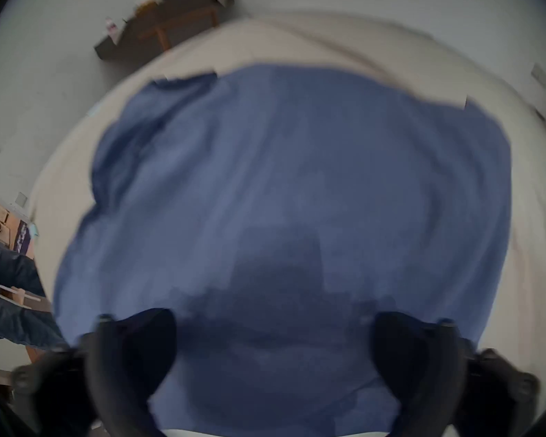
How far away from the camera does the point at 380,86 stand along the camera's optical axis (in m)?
0.179

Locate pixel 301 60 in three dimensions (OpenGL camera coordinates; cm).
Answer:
(4.2, 23.9, -23.2)

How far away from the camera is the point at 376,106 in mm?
164

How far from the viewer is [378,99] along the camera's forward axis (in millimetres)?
169

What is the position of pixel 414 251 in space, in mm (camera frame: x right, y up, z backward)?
(97, -23, -111)

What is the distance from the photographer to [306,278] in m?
0.114

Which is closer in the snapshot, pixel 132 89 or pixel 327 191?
pixel 327 191

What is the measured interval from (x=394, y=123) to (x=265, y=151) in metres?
0.130

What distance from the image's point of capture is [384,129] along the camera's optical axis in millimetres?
151

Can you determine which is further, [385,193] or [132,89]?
[132,89]

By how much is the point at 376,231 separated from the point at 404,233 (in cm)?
2.3

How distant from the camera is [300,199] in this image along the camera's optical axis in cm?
13.3

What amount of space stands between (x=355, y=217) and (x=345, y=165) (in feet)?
0.140

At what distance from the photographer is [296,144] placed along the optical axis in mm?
151

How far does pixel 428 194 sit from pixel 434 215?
0.018m

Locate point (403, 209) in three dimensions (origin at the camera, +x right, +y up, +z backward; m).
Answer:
(0.093, 0.007, -0.120)

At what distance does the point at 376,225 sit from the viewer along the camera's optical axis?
11.9cm

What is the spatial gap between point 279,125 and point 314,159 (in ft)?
0.158

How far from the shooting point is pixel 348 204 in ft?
0.418

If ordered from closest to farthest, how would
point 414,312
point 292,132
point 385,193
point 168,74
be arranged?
1. point 414,312
2. point 385,193
3. point 292,132
4. point 168,74

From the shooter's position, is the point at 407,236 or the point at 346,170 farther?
the point at 346,170

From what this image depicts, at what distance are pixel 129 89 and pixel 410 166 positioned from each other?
526mm

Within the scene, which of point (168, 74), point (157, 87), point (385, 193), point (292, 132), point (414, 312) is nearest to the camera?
point (414, 312)
